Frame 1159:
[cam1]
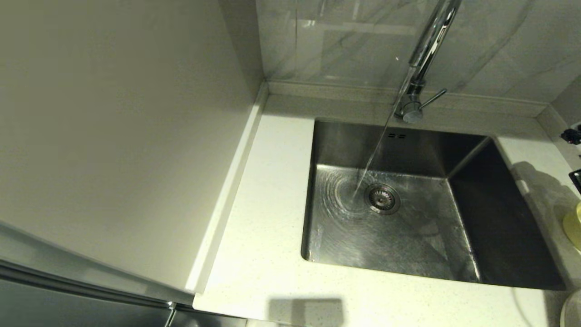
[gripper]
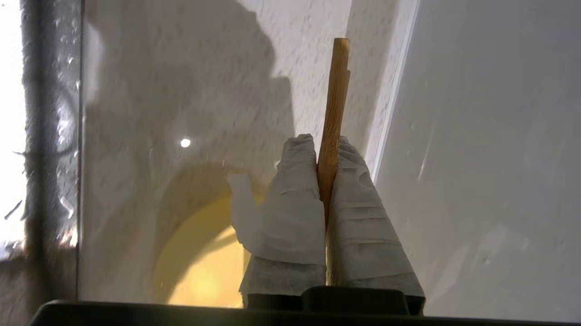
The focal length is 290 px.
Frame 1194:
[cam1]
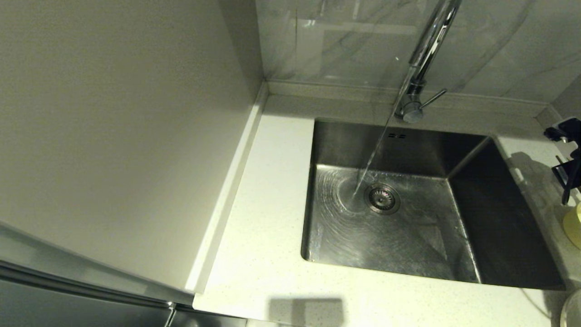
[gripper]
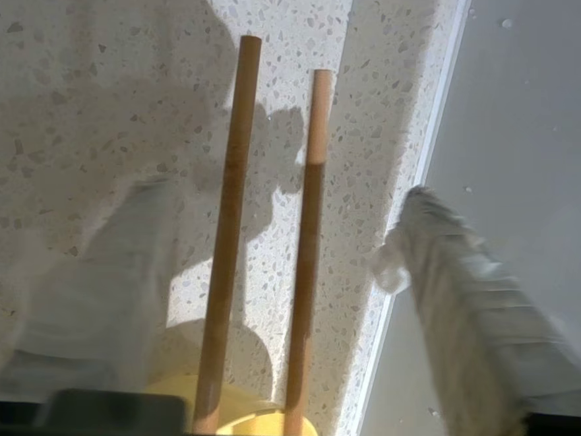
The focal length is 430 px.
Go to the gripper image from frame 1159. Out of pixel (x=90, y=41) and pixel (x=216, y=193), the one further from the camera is pixel (x=216, y=193).
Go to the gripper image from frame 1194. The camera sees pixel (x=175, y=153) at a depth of 5.9 inches.
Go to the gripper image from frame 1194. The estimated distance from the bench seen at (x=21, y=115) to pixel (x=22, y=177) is 0.7 inches.
